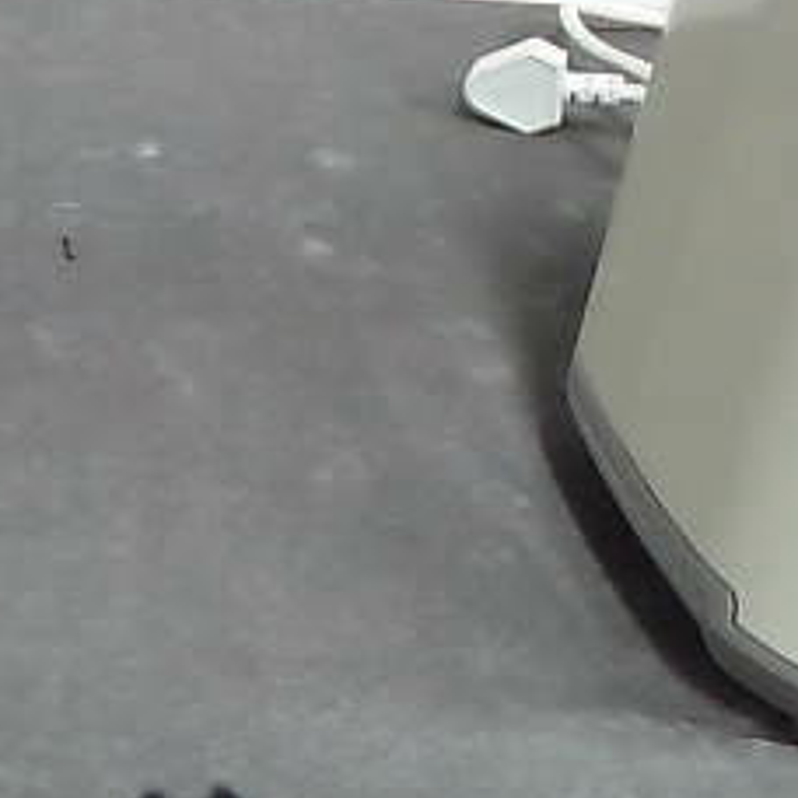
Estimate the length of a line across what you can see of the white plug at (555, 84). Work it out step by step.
True size ≈ 3.0 cm
Edges: (533, 132), (569, 57)
Size in pixels = √((569 - 533)² + (132 - 57)²) = 83 px
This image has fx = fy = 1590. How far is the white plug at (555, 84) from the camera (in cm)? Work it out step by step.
Distance = focal length · true size / size in pixels = 1590 · 3.0 / 83 = 57.5 cm
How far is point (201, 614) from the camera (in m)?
0.341
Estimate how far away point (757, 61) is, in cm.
30.2
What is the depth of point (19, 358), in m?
0.424
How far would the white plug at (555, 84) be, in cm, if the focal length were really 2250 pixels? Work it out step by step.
Distance = focal length · true size / size in pixels = 2250 · 3.0 / 83 = 81.3 cm
